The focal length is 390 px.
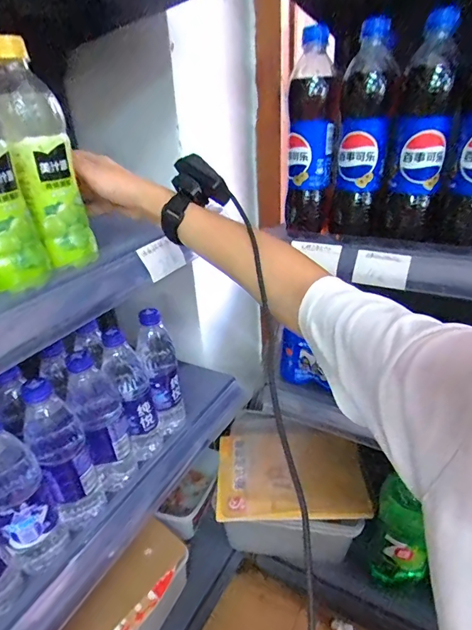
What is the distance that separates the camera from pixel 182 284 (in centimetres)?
81.3

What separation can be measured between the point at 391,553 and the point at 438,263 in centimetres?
54.1

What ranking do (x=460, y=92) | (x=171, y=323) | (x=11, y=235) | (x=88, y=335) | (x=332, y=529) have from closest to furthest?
(x=11, y=235) < (x=460, y=92) < (x=88, y=335) < (x=332, y=529) < (x=171, y=323)

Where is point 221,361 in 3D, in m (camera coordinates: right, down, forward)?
(-0.035, 0.112, 0.924)

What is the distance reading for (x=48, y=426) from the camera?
45.6 centimetres

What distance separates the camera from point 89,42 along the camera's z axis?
0.633m

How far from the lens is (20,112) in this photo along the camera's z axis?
36.4 centimetres

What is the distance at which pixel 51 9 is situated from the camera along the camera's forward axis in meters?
0.616

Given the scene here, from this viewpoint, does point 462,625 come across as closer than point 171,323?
Yes

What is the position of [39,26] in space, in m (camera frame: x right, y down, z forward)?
(-0.309, -0.452, 0.641)

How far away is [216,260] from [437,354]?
0.247m

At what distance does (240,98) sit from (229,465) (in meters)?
0.791

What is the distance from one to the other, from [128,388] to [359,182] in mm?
415

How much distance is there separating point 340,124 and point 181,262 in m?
0.262

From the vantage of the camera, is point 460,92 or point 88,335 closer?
point 460,92

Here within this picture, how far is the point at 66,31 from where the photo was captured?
634mm

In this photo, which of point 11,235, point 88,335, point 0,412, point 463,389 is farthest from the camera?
point 88,335

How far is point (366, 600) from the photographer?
2.462 ft

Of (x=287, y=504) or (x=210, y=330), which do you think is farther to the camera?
(x=210, y=330)

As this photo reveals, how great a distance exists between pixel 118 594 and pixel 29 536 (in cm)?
38.6

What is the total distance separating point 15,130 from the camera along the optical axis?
1.206 ft

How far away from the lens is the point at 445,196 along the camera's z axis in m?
0.443

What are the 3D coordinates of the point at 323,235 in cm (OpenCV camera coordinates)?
(11.9, -10.7, 53.1)
